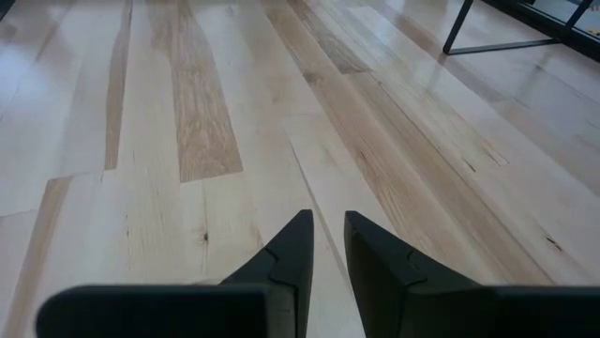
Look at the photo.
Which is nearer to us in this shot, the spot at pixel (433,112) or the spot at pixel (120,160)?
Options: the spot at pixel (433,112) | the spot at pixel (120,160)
the spot at pixel (120,160)
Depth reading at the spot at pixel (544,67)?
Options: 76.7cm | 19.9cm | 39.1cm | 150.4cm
39.1cm
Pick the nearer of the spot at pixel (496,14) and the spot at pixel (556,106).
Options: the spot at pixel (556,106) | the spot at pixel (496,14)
the spot at pixel (556,106)
